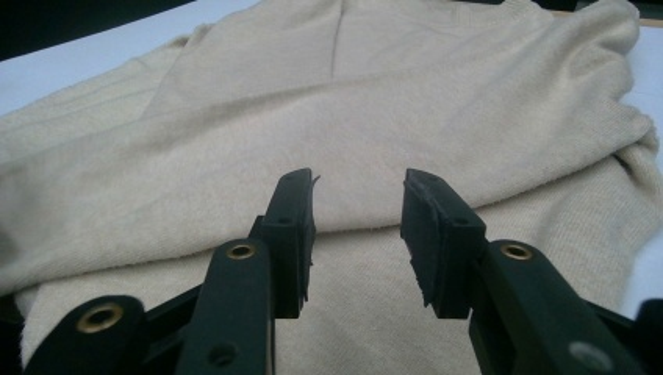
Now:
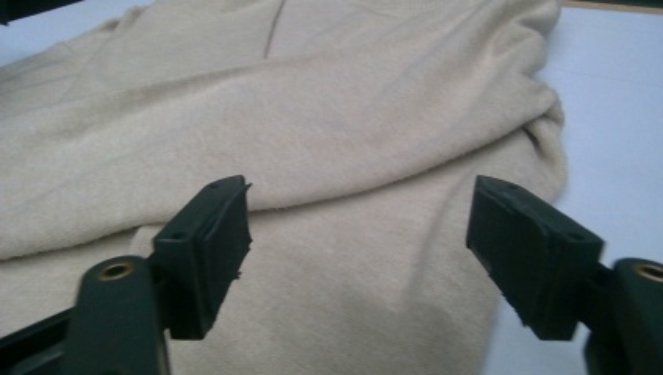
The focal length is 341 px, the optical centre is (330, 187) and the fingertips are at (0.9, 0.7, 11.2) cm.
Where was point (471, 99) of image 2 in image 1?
[552, 122]
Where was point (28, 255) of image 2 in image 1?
[140, 263]
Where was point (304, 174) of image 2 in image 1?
[392, 194]
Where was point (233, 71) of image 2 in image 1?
[308, 89]
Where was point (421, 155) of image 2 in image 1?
[512, 179]
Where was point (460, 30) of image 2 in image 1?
[534, 51]
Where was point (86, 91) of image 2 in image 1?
[166, 105]
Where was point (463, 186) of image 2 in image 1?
[561, 214]
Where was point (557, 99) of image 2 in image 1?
[652, 125]
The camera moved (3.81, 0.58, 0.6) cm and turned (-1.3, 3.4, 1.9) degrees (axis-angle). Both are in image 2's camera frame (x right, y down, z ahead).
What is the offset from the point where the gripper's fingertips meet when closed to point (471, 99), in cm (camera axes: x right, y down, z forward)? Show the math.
Same point in image 1: (552, 122)
Lens distortion: small
Corrected for the turn = (552, 122) rotated by (1.3, -3.4, -1.9) degrees = (523, 110)
Parallax in x = 523 - 471 = 52 px
Pixels from centre = 523 - 330 = 193 px
Depth = (focal length * move right - pixels from centre * move ahead) / parallax = (341 * 3.81 - 193 * 0.6) / 52 = (1299.21 - 115.8) / 52 = 1183.41 / 52 = 22.8 cm
Right of the camera = (x - centre x) * depth / focal length = (471 - 330) * 22.8 / 341 = 9.4 cm
Down from the camera = (y - centre y) * depth / focal length = (99 - 187) * 22.8 / 341 = -5.9 cm
Offset = (right, down, depth) - fingertips = (9.4, -5.9, 22.8) - (0.9, 0.7, 11.2) = (8.5, -6.6, 11.6) cm
Between the fingers? no
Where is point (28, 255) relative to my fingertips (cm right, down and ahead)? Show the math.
Same point in image 1: (140, 263)
Lens distortion: small
Corrected for the turn = (140, 263) rotated by (1.3, -3.4, -1.9) degrees = (116, 264)
Parallax in x = 116 - 28 = 88 px
Pixels from centre = 116 - 330 = -214 px
Depth = (focal length * move right - pixels from centre * move ahead) / parallax = (341 * 3.81 - (-214) * 0.6) / 88 = (1299.21 - (-128.4)) / 88 = 1427.61 / 88 = 16.2 cm
Right of the camera ≈ -14.5 cm
Down from the camera ≈ 3.3 cm
Offset = (right, down, depth) - fingertips = (-14.5, 3.3, 16.2) - (0.9, 0.7, 11.2) = (-15.4, 2.6, 5.0) cm
Between the fingers? no
